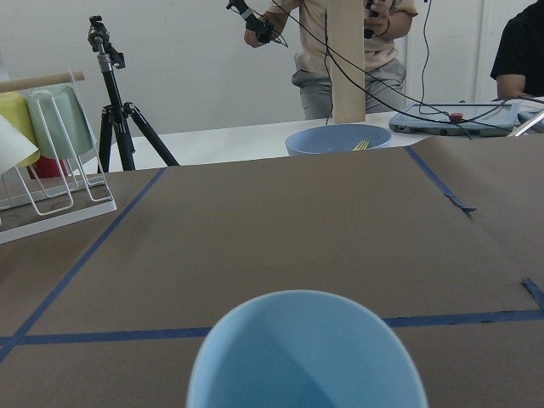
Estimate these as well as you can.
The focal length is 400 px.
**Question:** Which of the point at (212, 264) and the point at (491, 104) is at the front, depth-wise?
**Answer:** the point at (212, 264)

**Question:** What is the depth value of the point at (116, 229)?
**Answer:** 47.1 cm

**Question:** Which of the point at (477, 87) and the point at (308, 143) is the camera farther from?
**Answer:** the point at (477, 87)

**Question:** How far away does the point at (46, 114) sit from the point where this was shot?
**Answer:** 48.7 cm

